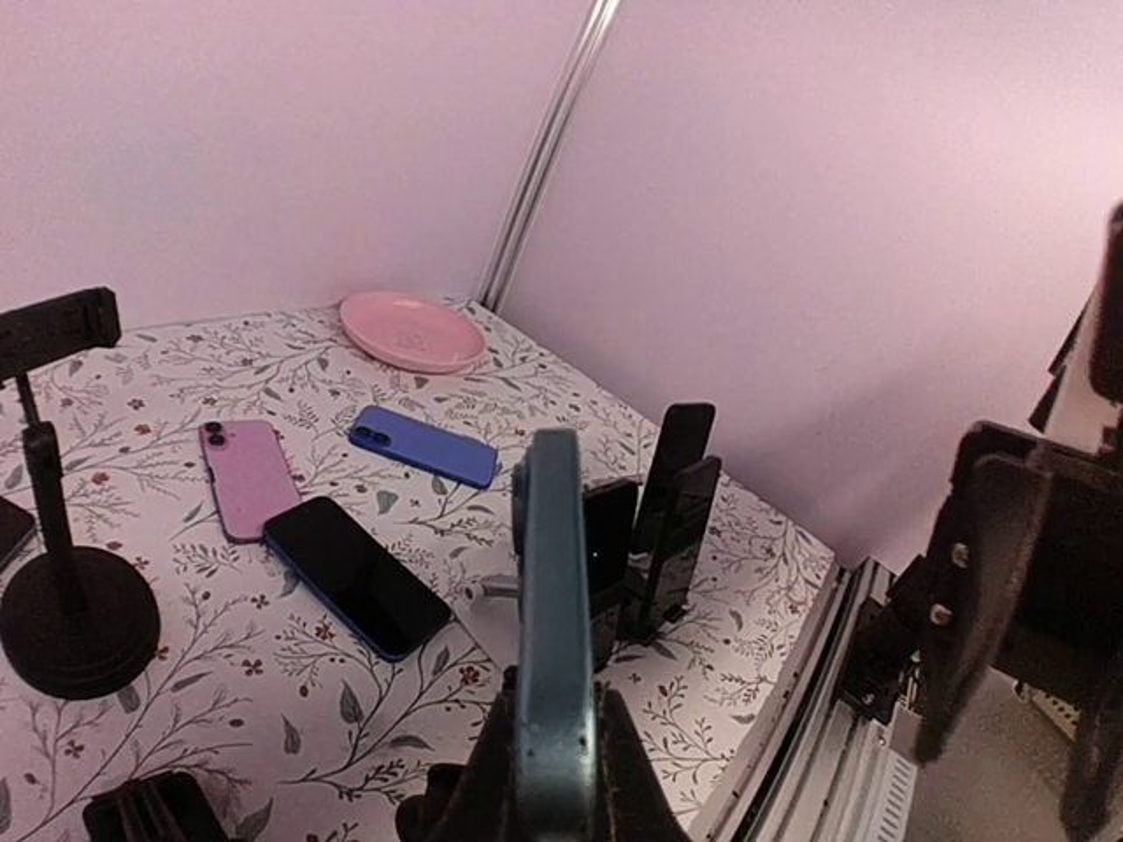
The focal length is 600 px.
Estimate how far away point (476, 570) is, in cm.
47.4
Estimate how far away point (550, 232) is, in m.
0.939
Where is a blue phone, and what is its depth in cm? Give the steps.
Position in the image: (422, 446)
Endpoints: (354, 423), (497, 471)
Size in pixels = √((497 - 354)² + (471 - 423)²) = 151 px
True size ≈ 15.0 cm
Depth = focal length · true size / size in pixels = 600 · 15.0 / 151 = 59.6 cm
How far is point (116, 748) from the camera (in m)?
0.231
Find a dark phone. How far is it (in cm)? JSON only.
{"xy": [357, 574], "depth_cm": 40.6}
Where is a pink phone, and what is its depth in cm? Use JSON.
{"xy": [246, 474], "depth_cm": 44.8}
